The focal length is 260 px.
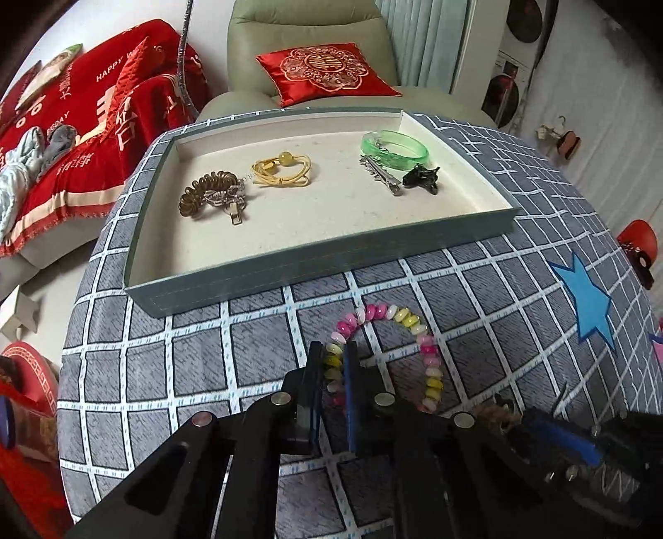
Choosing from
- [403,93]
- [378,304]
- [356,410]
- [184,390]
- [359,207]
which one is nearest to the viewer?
[356,410]

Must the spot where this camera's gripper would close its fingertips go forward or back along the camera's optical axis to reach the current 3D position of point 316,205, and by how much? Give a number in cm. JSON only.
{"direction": "forward", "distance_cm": 5.8}

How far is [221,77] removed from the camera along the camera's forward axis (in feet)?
3.171

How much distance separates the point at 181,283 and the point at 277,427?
0.088 metres

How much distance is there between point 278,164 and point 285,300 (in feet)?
0.472

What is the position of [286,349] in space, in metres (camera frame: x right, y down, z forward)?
(-0.025, 0.034, 0.129)

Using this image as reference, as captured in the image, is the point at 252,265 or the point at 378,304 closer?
the point at 252,265

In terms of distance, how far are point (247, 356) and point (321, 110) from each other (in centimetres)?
27.2

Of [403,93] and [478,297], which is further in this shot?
[403,93]

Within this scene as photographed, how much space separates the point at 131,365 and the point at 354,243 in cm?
15.3

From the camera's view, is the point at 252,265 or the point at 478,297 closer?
the point at 252,265

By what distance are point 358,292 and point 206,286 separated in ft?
0.283

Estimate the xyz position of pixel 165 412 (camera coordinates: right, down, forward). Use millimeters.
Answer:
(-91, 69, 103)

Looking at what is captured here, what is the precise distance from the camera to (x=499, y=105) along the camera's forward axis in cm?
105.8

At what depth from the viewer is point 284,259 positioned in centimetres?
12.7

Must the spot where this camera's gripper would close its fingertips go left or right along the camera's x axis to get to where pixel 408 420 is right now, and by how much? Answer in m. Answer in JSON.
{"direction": "right", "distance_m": 0.023}

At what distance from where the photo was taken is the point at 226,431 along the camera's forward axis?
0.067m

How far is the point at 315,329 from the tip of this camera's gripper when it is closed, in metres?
0.015

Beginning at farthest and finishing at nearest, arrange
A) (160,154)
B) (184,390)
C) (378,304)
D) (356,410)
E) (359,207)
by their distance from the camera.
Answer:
(160,154)
(359,207)
(378,304)
(184,390)
(356,410)

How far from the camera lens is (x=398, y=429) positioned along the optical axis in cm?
6.4

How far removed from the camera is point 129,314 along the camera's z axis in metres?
0.132

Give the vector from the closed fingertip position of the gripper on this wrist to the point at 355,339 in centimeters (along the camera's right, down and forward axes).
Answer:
(1.2, -0.5, 0.5)

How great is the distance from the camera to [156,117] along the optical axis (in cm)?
47.8

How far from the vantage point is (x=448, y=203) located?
0.685 feet

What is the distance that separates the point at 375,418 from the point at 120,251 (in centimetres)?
22.0

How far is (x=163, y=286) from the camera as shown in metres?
0.111

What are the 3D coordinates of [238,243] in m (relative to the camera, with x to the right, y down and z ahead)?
(-0.065, -0.027, 0.163)
